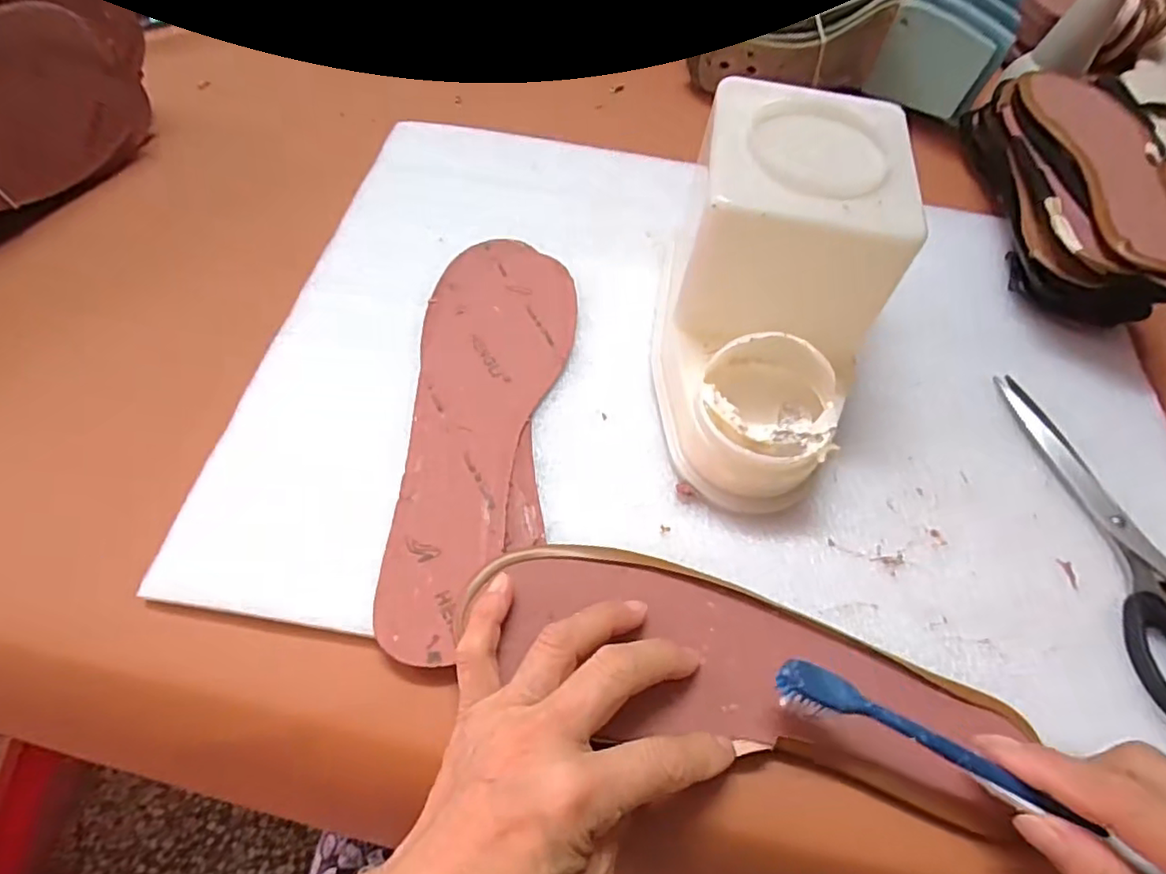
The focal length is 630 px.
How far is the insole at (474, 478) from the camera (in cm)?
33.3
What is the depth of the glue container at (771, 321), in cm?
32.1
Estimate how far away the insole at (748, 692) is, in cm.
26.7
